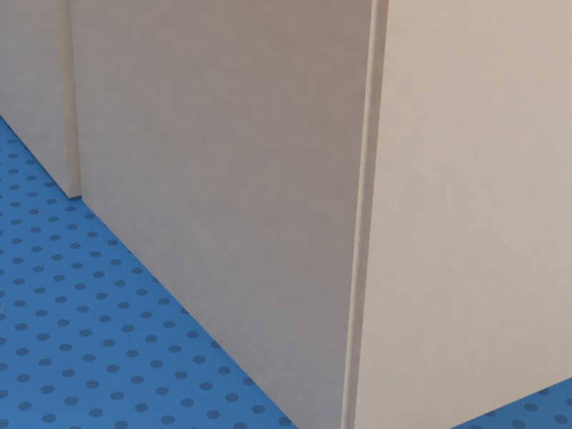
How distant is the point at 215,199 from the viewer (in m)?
0.63

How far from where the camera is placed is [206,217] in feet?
2.12

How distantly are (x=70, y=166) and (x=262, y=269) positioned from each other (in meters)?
0.24

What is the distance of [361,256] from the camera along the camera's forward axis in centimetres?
52.8

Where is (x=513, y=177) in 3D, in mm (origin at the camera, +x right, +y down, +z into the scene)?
(107, -17, 555)

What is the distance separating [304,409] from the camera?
60.2cm

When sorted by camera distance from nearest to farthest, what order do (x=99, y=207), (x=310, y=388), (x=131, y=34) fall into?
1. (x=310, y=388)
2. (x=131, y=34)
3. (x=99, y=207)

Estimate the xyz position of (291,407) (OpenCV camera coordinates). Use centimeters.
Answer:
(0.3, 10.0, 61.5)

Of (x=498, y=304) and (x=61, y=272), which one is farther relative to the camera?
(x=61, y=272)

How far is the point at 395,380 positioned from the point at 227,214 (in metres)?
0.13

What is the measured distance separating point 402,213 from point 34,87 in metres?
0.38

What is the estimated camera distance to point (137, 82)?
0.68 m

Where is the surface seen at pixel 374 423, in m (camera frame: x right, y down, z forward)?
(0.043, 0.103, 0.581)

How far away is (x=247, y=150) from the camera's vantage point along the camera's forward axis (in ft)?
1.92

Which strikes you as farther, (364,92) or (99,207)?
(99,207)

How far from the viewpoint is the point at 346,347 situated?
550 mm

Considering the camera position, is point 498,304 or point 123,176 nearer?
point 498,304

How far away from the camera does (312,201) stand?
0.54 m

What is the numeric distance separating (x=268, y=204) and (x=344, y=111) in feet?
0.31

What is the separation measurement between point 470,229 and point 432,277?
0.03m

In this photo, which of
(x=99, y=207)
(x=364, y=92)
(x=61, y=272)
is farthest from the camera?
(x=99, y=207)

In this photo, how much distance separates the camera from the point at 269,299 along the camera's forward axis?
606 mm

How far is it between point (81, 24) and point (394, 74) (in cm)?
30.7
